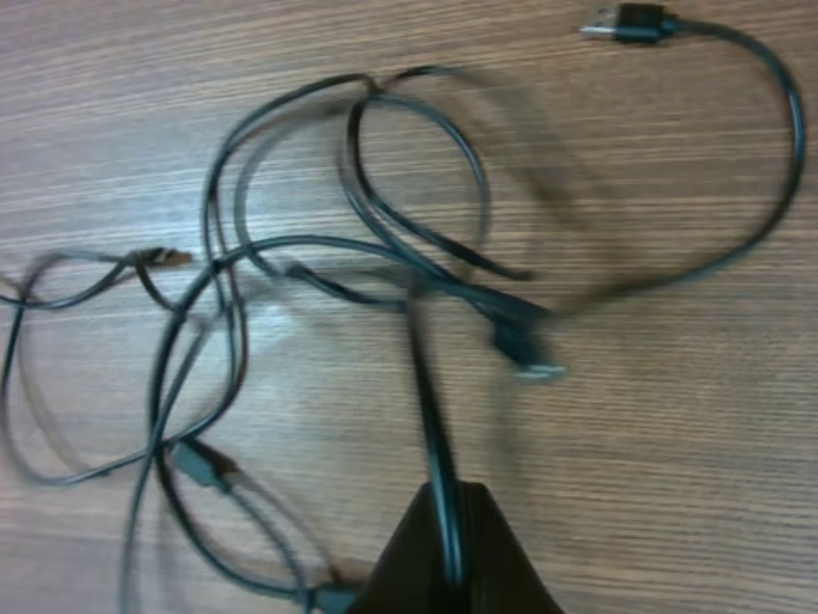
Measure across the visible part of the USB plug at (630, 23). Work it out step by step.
Real size ~ 3.5 cm
Opposite edges: (583, 23), (677, 23)
Apparent size = 677 - 583 = 94 px
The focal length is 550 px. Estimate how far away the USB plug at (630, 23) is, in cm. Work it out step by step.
Distance = focal length * real size / apparent size = 550 * 3.5 / 94 = 20.5 cm
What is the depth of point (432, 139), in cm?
23.2
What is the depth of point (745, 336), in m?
0.201
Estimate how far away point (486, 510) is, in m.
0.079
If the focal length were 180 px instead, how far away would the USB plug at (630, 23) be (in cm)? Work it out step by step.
Distance = focal length * real size / apparent size = 180 * 3.5 / 94 = 6.7 cm
